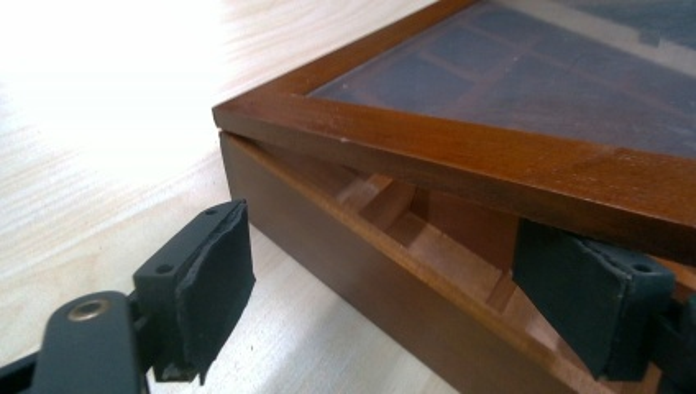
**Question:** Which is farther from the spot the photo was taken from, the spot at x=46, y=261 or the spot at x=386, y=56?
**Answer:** The spot at x=386, y=56 is farther.

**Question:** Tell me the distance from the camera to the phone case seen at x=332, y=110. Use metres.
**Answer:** The camera can't see the phone case from here.

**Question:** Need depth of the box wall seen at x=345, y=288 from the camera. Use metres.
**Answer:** Its depth is about 0.151 m.

